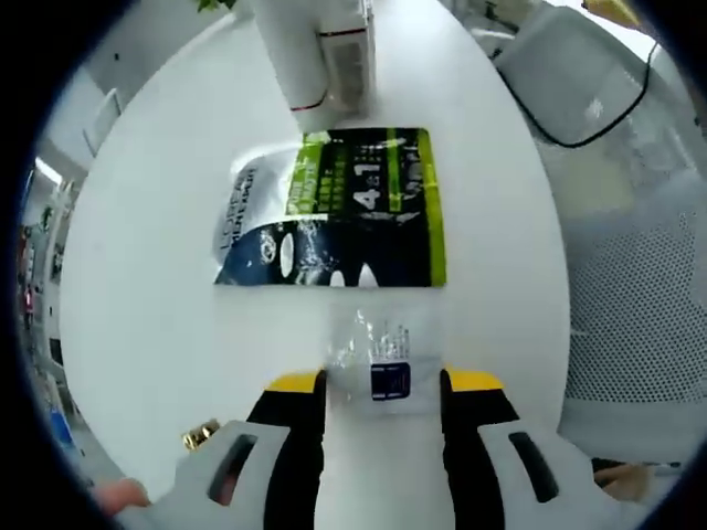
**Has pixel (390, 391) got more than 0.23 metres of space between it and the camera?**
no

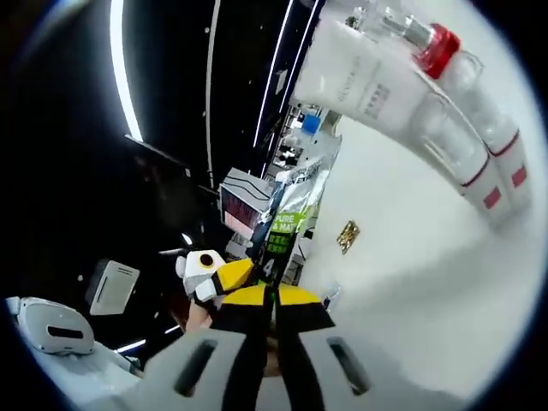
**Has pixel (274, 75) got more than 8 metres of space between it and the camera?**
no

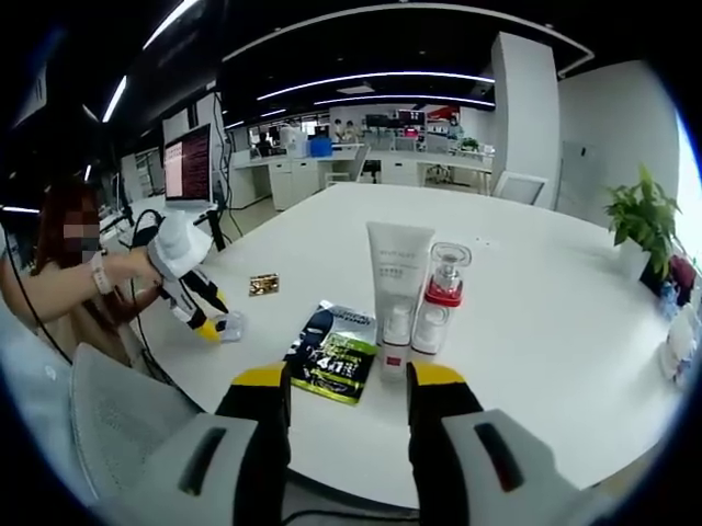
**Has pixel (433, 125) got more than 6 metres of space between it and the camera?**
no

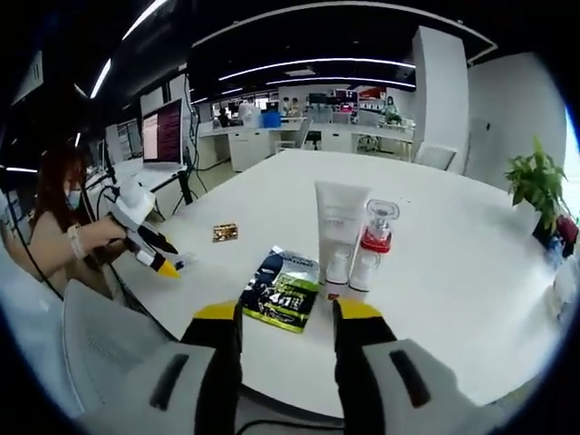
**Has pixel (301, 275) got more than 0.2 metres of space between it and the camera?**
yes

